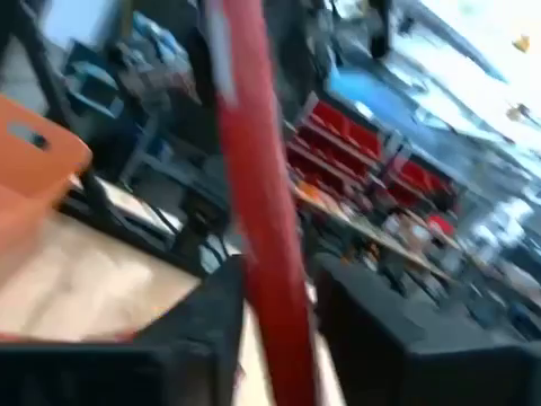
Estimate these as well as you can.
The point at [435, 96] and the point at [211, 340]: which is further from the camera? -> The point at [435, 96].
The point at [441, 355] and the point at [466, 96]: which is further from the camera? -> The point at [466, 96].
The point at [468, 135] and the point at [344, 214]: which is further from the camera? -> The point at [468, 135].
